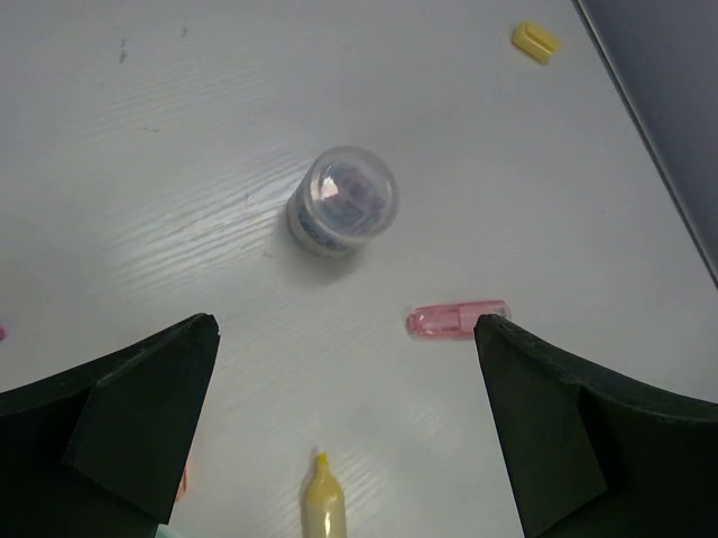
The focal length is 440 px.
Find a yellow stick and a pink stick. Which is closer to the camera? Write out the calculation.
Yellow stick: at (323, 510), depth ≈ 26.0 cm
Pink stick: at (457, 319), depth ≈ 32.3 cm
Depths: 26.0 < 32.3
Answer: yellow stick
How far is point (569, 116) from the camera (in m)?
0.429
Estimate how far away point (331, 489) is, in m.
0.265
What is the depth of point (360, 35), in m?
0.349
